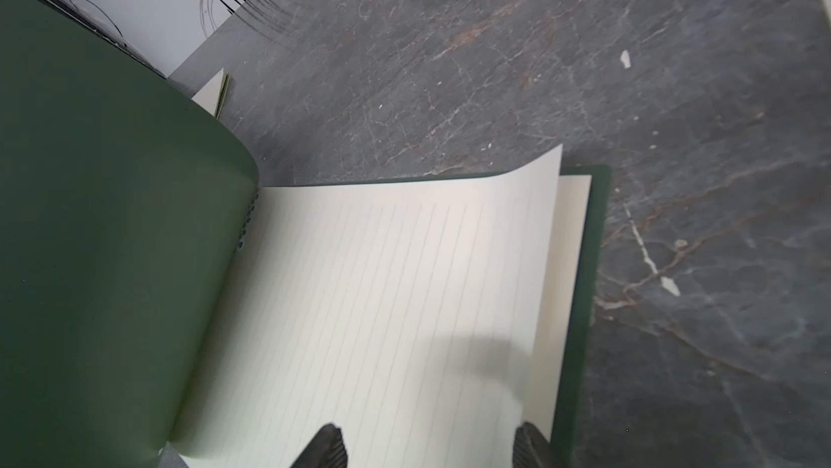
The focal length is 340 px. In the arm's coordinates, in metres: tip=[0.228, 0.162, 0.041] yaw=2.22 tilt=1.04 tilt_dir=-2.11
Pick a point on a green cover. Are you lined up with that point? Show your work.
Green cover: at (108, 183)
Spot straight below the gripper: (481, 438)
Error right in the picture: about -0.135 m
Error up in the picture: about 0.095 m
Picture right, in the arm's axes = (cos(yaw), sin(yaw)) = (cos(2.22), sin(2.22)) = (-0.605, 0.797)
Picture up, in the arm's axes = (-sin(yaw), cos(yaw)) = (-0.797, -0.605)
Move = error right * picture right + error up * picture up = -0.135 * (-0.605, 0.797) + 0.095 * (-0.797, -0.605) = (0.006, -0.165) m
Goal = tip + move = (0.228, 0.162) + (0.006, -0.165) = (0.234, -0.003) m
Distance to move = sqrt(0.006^2 + (-0.165)^2) = 0.165 m
Lined up (within 0.02 m)? 0.165 >= 0.02, so no
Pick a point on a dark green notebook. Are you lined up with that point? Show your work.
Dark green notebook: at (108, 279)
Spot straight below the gripper: (481, 438)
Error right in the picture: about -0.151 m
Error up in the picture: about 0.061 m
Picture right, in the arm's axes = (cos(yaw), sin(yaw)) = (cos(2.22), sin(2.22)) = (-0.605, 0.797)
Picture up, in the arm's axes = (-sin(yaw), cos(yaw)) = (-0.797, -0.605)
Move = error right * picture right + error up * picture up = -0.151 * (-0.605, 0.797) + 0.061 * (-0.797, -0.605) = (0.043, -0.157) m
Goal = tip + move = (0.228, 0.162) + (0.043, -0.157) = (0.271, 0.005) m
Distance to move = sqrt(0.043^2 + (-0.157)^2) = 0.163 m
Lined up (within 0.02 m)? 0.163 >= 0.02, so no
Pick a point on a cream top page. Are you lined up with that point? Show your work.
Cream top page: at (375, 319)
Spot straight below the gripper: (481, 438)
Error right in the picture: about -0.052 m
Error up in the picture: about 0.047 m
Picture right, in the arm's axes = (cos(yaw), sin(yaw)) = (cos(2.22), sin(2.22)) = (-0.605, 0.797)
Picture up, in the arm's axes = (-sin(yaw), cos(yaw)) = (-0.797, -0.605)
Move = error right * picture right + error up * picture up = -0.052 * (-0.605, 0.797) + 0.047 * (-0.797, -0.605) = (-0.006, -0.070) m
Goal = tip + move = (0.228, 0.162) + (-0.006, -0.070) = (0.222, 0.092) m
Distance to move = sqrt((-0.006)^2 + (-0.070)^2) = 0.070 m
Lined up (within 0.02 m)? 0.070 >= 0.02, so no
